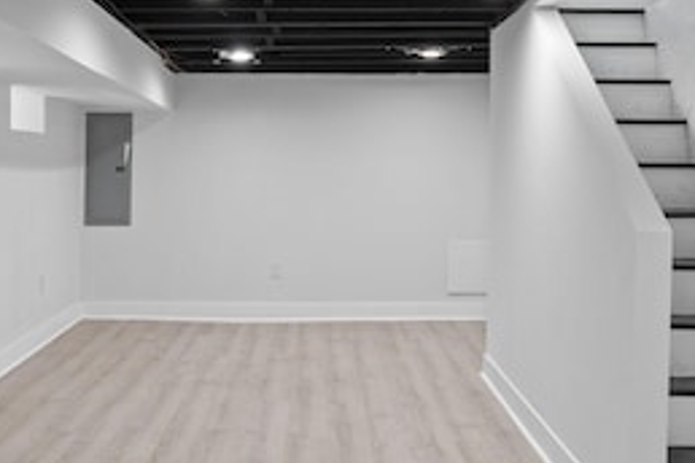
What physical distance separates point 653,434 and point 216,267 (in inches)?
207

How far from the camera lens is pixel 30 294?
19.8ft

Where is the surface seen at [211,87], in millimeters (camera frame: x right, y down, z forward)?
(-1284, -1349, 7622)

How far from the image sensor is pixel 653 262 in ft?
9.47

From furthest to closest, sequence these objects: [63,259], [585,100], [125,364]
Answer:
[63,259]
[125,364]
[585,100]

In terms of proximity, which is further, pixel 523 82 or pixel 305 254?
pixel 305 254

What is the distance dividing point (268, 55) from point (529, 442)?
3.81 metres

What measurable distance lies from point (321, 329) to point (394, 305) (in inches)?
34.8

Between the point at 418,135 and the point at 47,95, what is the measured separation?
336 cm

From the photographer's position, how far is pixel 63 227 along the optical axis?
692 cm

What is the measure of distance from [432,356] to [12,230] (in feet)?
10.4

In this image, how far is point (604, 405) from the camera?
10.6ft

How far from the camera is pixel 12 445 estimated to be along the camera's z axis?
3.93m

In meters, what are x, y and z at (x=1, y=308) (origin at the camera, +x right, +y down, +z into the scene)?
(-2.33, 0.51, 5.42)

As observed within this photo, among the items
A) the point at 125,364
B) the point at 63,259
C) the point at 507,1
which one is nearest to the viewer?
the point at 507,1

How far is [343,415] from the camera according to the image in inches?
182

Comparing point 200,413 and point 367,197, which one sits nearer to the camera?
point 200,413

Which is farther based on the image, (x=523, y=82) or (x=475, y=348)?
(x=475, y=348)

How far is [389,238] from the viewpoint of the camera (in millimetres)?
7793

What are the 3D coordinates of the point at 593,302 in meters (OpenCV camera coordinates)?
(0.97, 0.28, 3.38)

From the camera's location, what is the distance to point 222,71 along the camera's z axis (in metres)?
7.52

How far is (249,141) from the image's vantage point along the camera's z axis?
766 cm

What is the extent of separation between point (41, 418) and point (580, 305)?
284cm
